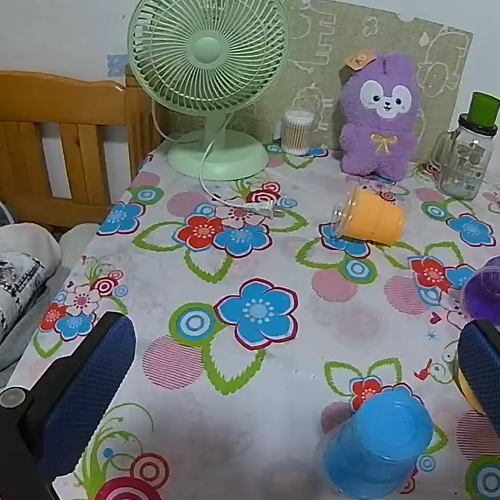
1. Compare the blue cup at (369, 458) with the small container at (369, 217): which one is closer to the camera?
blue cup
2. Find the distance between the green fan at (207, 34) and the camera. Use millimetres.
447
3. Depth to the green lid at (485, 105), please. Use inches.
23
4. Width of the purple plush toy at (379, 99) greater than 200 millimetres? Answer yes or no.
no
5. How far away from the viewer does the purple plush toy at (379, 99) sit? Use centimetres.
63
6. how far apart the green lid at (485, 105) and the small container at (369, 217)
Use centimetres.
30
